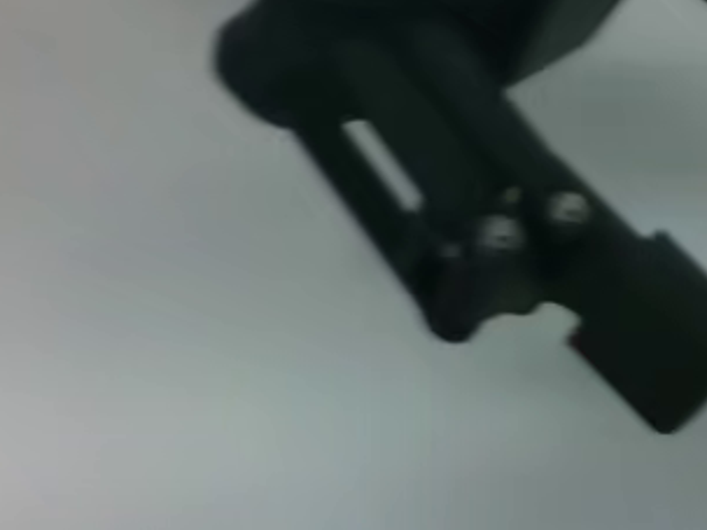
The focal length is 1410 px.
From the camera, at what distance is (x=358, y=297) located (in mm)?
317

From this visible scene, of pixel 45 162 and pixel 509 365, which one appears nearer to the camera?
pixel 509 365

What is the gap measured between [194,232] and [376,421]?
71 mm

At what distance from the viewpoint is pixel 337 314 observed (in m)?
0.31

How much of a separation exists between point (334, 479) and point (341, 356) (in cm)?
3.2

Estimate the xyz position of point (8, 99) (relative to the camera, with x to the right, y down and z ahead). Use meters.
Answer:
(-0.085, -0.041, 0.371)

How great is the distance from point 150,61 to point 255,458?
0.13m

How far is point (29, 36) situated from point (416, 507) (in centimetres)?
18.2

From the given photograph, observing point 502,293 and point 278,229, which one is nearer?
point 502,293

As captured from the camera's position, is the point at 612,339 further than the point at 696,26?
No

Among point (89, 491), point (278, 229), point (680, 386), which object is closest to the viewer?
point (680, 386)

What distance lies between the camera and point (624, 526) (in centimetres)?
27.0

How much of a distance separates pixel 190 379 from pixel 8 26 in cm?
13.5

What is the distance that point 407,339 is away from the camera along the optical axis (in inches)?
12.10

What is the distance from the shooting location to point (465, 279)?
162 millimetres

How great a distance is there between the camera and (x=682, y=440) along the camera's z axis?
0.28 m

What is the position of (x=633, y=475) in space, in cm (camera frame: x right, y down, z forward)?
(5.6, 4.2, 27.8)

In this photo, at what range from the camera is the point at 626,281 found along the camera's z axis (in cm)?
15.8

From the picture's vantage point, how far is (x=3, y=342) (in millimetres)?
316

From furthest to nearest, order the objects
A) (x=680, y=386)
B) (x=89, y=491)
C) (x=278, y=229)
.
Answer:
1. (x=278, y=229)
2. (x=89, y=491)
3. (x=680, y=386)

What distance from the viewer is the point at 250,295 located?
1.050 ft

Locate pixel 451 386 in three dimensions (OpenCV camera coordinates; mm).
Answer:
(20, 26, 298)

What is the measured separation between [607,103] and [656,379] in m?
0.21
